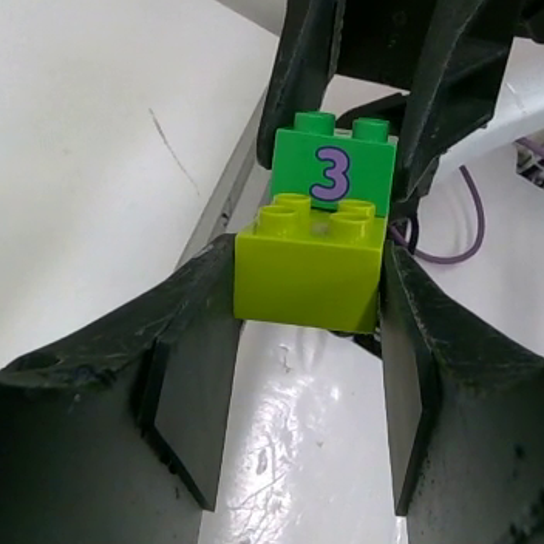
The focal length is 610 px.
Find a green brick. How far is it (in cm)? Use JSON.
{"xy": [331, 166], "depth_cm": 15.7}
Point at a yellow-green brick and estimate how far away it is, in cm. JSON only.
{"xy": [308, 263], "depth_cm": 12.9}
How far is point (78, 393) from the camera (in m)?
0.056
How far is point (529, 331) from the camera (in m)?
0.607
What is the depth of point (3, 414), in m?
0.046
